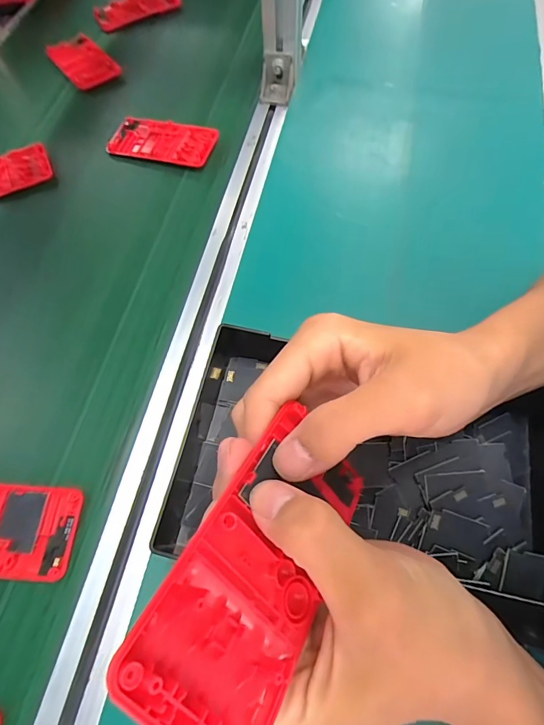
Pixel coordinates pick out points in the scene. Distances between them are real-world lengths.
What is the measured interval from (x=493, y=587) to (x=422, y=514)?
0.188 feet

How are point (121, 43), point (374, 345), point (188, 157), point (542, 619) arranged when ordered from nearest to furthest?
point (374, 345), point (542, 619), point (188, 157), point (121, 43)

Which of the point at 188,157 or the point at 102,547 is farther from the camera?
the point at 188,157

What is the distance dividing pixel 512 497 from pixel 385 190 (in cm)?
52.2

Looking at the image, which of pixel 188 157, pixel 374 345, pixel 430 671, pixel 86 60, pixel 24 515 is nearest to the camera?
pixel 430 671

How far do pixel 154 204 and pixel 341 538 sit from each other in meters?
0.475

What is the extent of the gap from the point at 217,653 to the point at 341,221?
67.8 cm

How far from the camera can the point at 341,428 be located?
0.508 ft

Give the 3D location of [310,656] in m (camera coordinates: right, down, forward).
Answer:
(0.015, 0.114, 0.153)

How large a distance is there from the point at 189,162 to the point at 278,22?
0.189 meters

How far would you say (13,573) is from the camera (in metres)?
0.279

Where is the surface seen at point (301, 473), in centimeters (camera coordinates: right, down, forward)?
(1.2, 4.5, 15.9)

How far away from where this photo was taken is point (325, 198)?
66.1 centimetres

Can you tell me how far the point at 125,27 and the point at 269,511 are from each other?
0.706 meters

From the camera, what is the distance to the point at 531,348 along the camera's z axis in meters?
0.212

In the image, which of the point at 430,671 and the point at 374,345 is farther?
the point at 374,345

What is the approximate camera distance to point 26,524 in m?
0.291

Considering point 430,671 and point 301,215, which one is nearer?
point 430,671

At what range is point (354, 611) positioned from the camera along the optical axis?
13.1cm

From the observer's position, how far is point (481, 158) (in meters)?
0.580

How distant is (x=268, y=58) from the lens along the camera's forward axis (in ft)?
1.542

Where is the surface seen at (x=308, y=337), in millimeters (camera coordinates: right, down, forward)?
(17, -12, 188)

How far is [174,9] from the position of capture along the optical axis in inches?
23.02
